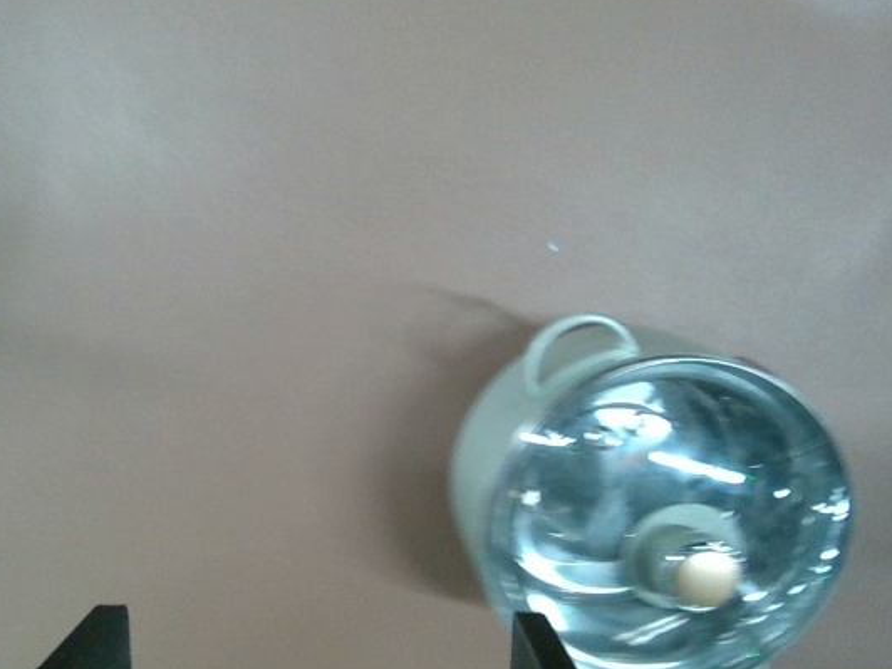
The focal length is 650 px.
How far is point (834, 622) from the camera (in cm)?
57.9
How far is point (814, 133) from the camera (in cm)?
48.6
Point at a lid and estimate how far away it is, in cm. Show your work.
Position in the image: (637, 569)
Edges: (492, 527), (847, 527)
Span in the image = 847 − 492 = 355 px
True span ≈ 22.4 cm
Depth = focal length × true span ÷ span in the image = 650 × 22.4 ÷ 355 = 41.0 cm
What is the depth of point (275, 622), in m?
0.585
